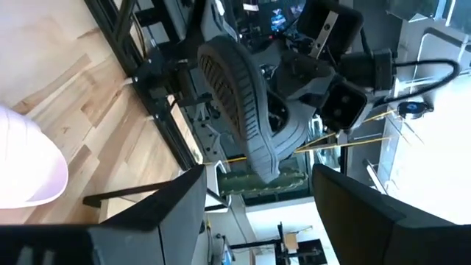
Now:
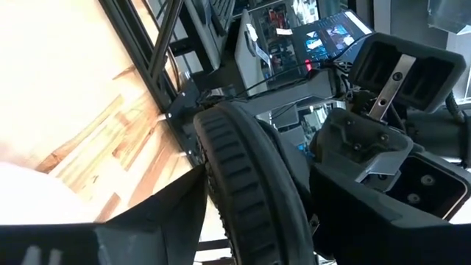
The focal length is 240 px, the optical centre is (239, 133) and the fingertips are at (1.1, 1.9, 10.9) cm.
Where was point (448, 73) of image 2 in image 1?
[355, 24]
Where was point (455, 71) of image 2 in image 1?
[358, 22]
